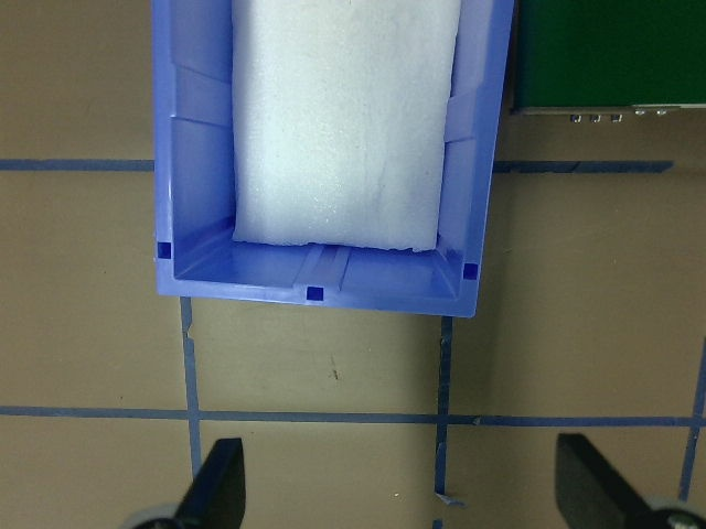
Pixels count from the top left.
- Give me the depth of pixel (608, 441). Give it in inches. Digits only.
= 19.3
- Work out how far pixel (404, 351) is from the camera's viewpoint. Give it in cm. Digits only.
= 47.2
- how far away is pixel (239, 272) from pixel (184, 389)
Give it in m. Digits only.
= 0.199
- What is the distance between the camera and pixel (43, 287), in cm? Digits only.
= 46.6
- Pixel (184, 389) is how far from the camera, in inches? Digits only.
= 19.1
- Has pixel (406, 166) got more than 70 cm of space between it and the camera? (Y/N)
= N.
